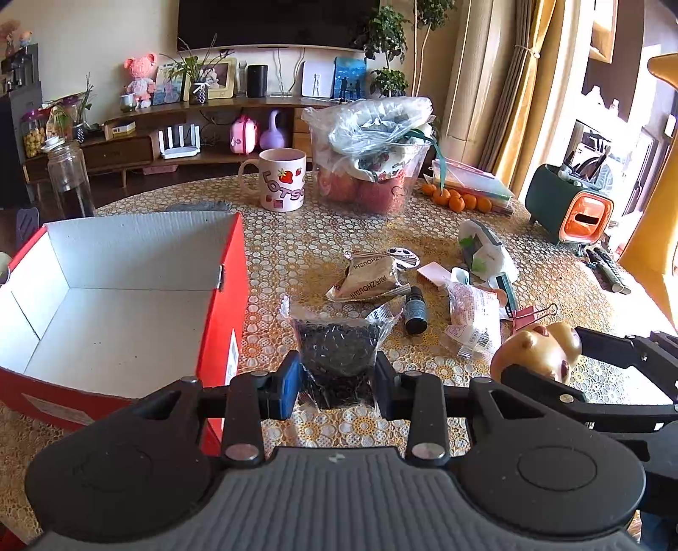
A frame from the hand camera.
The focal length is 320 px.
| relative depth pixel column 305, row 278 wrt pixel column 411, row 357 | 0.081 m |
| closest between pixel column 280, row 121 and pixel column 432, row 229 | pixel column 432, row 229 |
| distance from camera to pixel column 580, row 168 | 1.427 m |
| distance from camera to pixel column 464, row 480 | 0.049 m |
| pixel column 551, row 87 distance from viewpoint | 1.171 m |
